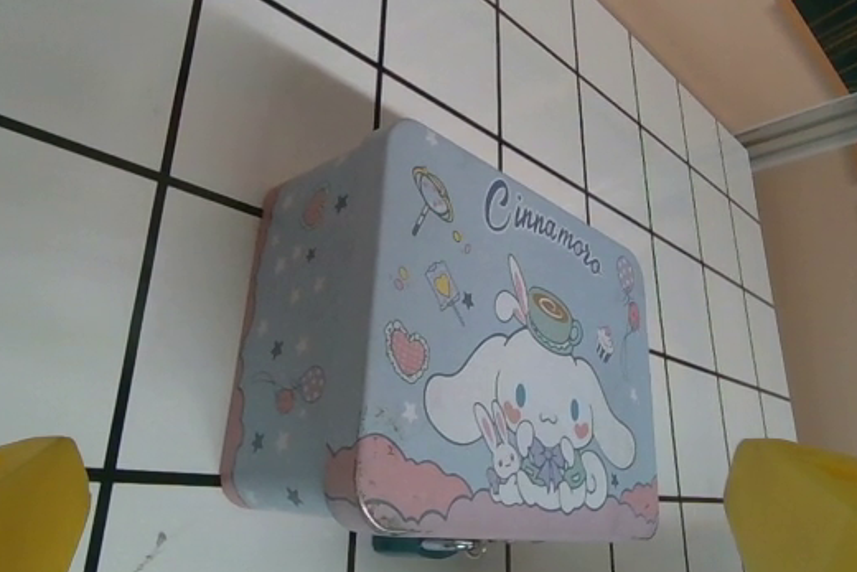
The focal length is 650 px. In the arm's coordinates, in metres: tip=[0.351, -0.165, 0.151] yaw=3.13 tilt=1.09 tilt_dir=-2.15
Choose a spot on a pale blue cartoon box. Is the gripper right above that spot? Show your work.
Pale blue cartoon box: pixel (442, 371)
Spot straight below the gripper: (49, 478)
Error right in the image ≈ 0.084 m
Error up in the image ≈ 0.032 m
Image right, in the arm's axes = (cos(yaw), sin(yaw)) = (cos(3.13), sin(3.13)) = (-1.000, 0.012)
Image up, in the arm's axes = (-sin(yaw), cos(yaw)) = (-0.012, -1.000)
Move = error right × image right + error up × image up = 0.084 × (-1.000, 0.012) + 0.032 × (-0.012, -1.000) = (-0.084, -0.031) m
Goal = tip + move = (0.351, -0.165) + (-0.084, -0.031) = (0.267, -0.196) m
Distance to move = √((-0.084)² + (-0.031)²) = 0.090 m
Lined up (within 0.02 m)? 0.090 ≥ 0.02, so no
